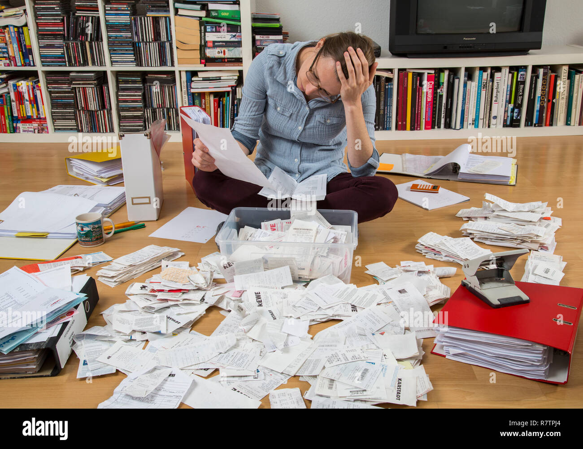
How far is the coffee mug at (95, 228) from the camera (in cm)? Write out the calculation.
Opposite edges: (76, 229), (114, 229)
Real size: about 12.4 cm
Apparent size = 114 - 76 = 38 px
Focal length: about 510 px
Depth = focal length * real size / apparent size = 510 * 12.4 / 38 = 166.4 cm
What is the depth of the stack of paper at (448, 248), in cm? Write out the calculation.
Opposite edges: (417, 240), (489, 253)
Real size: about 22.9 cm
Apparent size = sqrt((489 - 417)^2 + (253 - 240)^2) = 73 px
Depth = focal length * real size / apparent size = 510 * 22.9 / 73 = 160.0 cm
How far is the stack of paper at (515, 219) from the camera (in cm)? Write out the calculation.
Opposite edges: (456, 214), (557, 229)
Real size: about 34.5 cm
Apparent size = sqrt((557 - 456)^2 + (229 - 214)^2) = 102 px
Depth = focal length * real size / apparent size = 510 * 34.5 / 102 = 172.5 cm
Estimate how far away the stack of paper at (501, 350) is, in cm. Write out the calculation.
Opposite edges: (435, 338), (550, 364)
Real size: about 24.9 cm
Apparent size = sqrt((550 - 435)^2 + (364 - 338)^2) = 118 px
Depth = focal length * real size / apparent size = 510 * 24.9 / 118 = 107.6 cm
